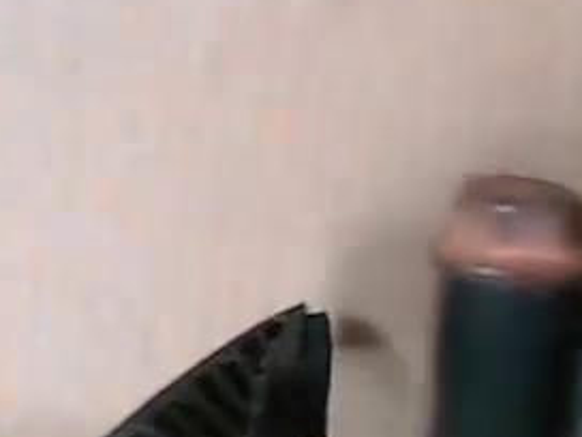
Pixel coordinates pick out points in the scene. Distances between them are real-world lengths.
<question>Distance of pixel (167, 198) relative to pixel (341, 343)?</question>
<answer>2.9 centimetres</answer>
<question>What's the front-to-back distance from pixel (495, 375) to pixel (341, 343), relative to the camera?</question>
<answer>2.5 centimetres</answer>
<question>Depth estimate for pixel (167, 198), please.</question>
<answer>12.8 centimetres</answer>
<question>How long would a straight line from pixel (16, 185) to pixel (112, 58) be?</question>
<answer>2.1 centimetres</answer>
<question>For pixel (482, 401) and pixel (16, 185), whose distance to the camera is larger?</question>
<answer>pixel (16, 185)</answer>
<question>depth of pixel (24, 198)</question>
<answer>13.1 centimetres</answer>
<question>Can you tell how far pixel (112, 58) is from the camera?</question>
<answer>12.5 centimetres</answer>
